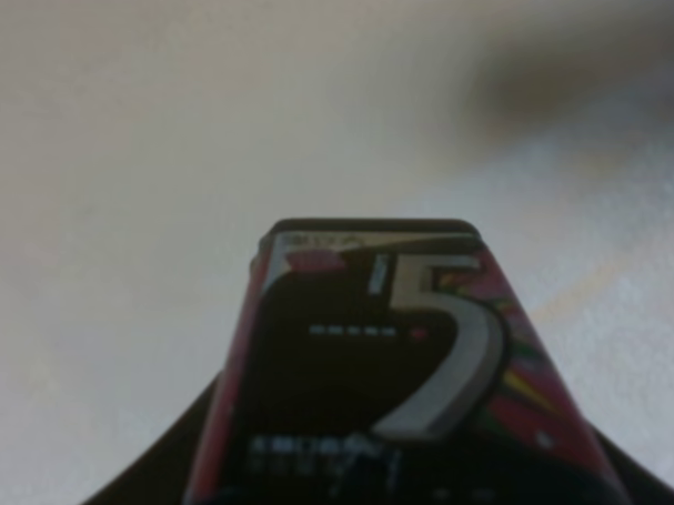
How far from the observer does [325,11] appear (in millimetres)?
219

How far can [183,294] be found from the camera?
0.789ft

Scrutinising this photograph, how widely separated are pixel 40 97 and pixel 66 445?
12.6 centimetres

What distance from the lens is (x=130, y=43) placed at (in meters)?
0.225

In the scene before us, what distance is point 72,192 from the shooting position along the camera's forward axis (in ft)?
0.775

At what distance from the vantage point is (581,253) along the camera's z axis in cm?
22.8

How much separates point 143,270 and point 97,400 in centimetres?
5.2

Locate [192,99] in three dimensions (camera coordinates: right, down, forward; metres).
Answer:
(-0.048, -0.051, 0.227)

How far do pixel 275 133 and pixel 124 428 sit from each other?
0.122 metres

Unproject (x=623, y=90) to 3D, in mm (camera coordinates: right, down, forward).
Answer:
(92, -52, 216)

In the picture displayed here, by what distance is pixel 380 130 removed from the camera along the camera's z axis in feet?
0.738

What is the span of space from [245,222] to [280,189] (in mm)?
17

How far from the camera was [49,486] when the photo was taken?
0.847 feet

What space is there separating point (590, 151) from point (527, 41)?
0.134 ft

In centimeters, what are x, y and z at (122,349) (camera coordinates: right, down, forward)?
(-7.7, 3.5, 24.6)

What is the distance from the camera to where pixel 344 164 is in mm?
228

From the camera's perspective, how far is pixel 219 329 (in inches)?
9.52

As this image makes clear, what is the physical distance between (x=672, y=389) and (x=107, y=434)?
202 millimetres
